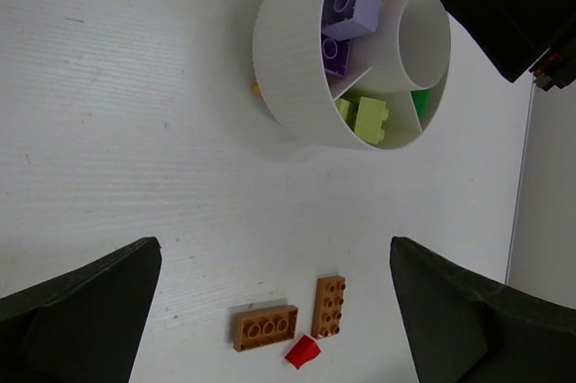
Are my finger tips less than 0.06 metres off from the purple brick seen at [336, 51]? no
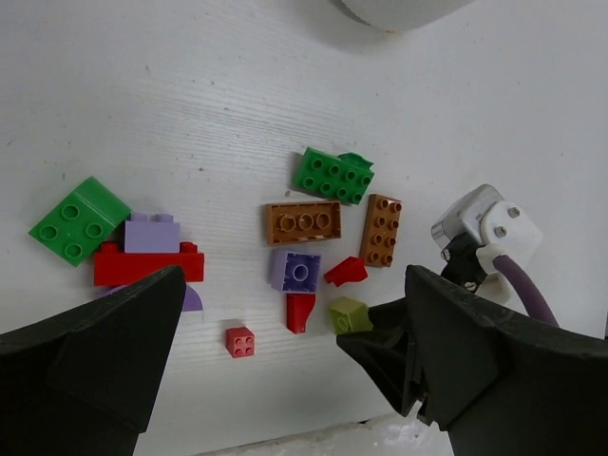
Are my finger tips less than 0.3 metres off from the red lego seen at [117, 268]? yes
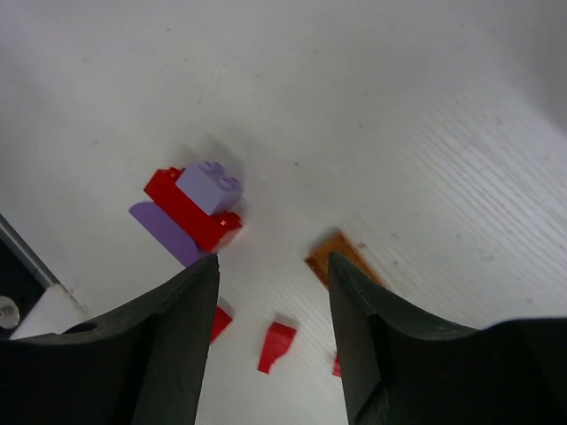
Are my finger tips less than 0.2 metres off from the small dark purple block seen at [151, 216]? yes
